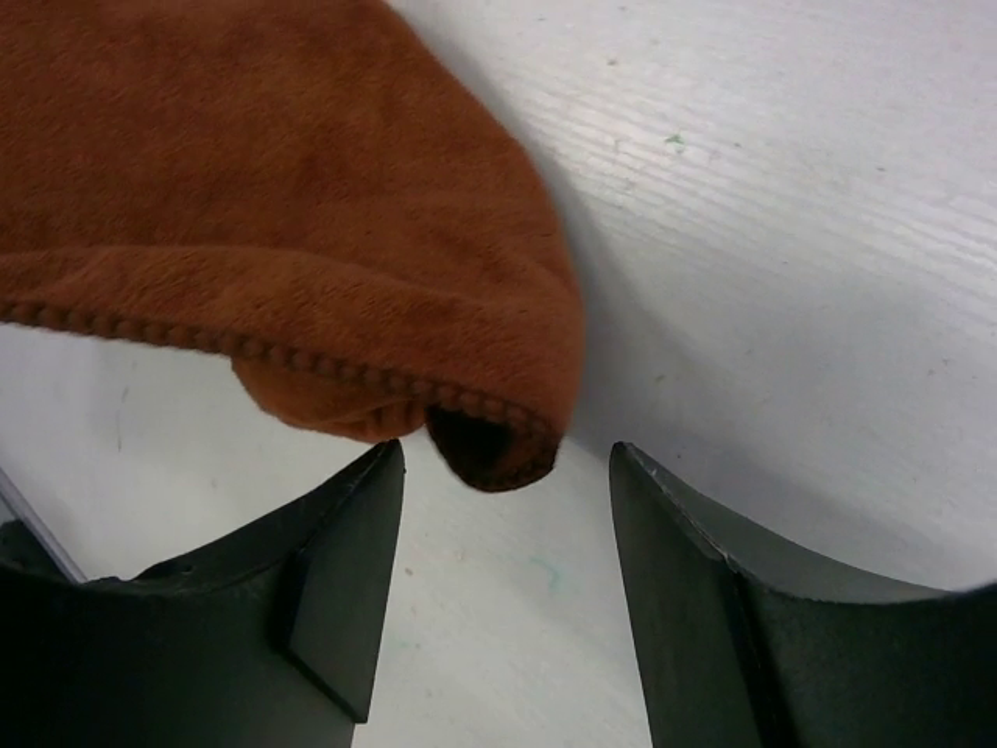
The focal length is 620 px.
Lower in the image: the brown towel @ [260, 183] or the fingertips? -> the fingertips
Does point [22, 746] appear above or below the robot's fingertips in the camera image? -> below
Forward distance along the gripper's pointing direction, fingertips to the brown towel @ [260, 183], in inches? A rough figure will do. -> ~3 in
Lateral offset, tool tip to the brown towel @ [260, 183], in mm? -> 71 mm left
